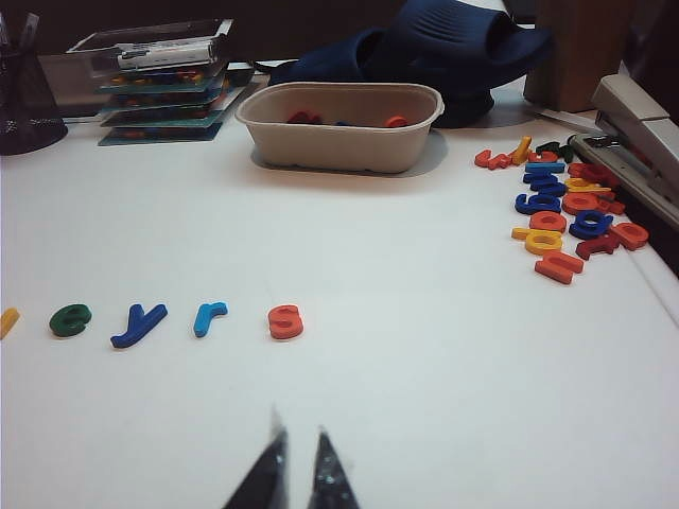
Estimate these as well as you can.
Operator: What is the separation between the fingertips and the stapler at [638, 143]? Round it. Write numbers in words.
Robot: thirty-eight centimetres
